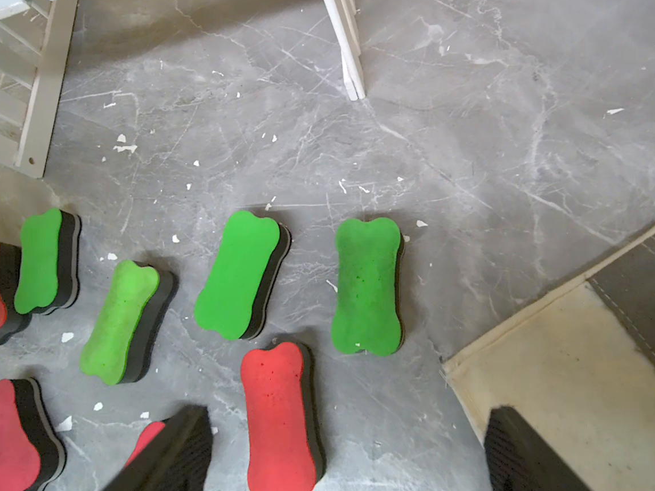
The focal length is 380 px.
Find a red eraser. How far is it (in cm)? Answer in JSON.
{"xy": [285, 451], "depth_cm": 20.1}
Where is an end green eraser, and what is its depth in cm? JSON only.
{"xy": [118, 349], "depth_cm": 24.1}
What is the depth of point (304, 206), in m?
0.263
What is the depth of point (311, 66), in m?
0.295
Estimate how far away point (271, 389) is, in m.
0.212
